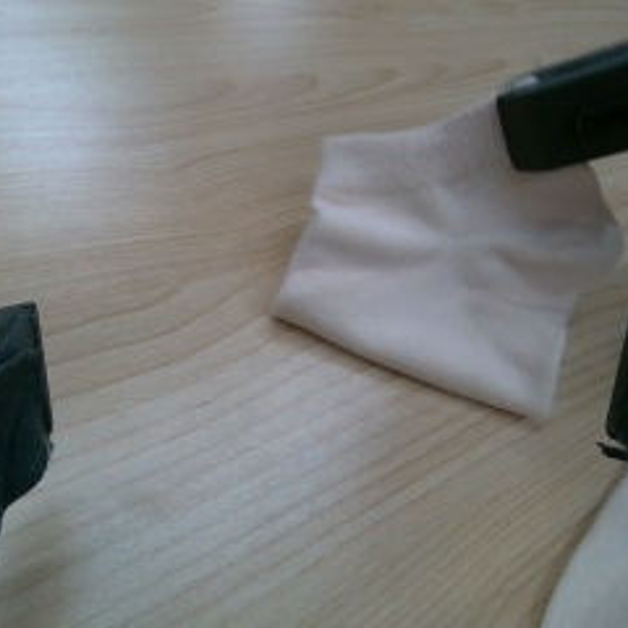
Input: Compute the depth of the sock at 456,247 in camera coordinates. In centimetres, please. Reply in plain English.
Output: Close to 16.8 cm.
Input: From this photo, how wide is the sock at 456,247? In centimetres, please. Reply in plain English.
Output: My estimate is 8.5 cm.
